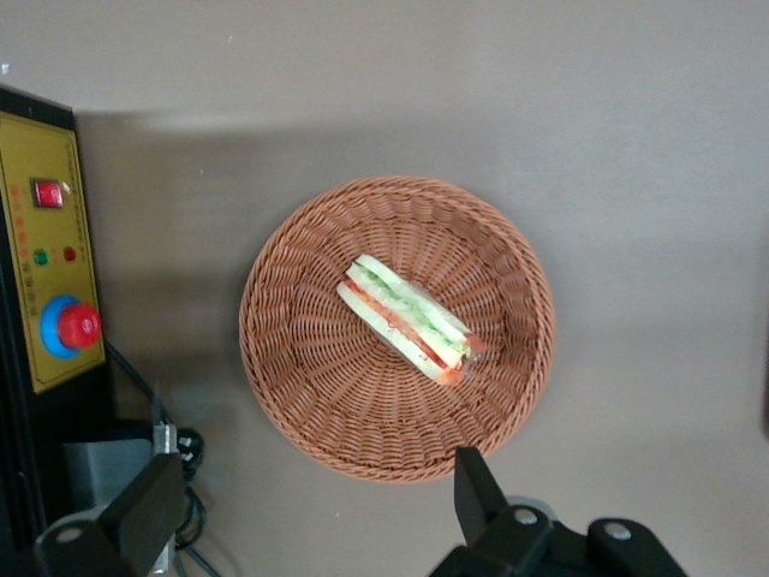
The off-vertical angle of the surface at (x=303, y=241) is 32 degrees.
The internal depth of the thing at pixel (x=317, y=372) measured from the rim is 4.4 centimeters.
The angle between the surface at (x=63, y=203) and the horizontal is 85 degrees.
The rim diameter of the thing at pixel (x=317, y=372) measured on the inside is 27.7 centimeters.
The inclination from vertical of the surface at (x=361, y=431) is 36 degrees.
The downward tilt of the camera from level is 81 degrees.
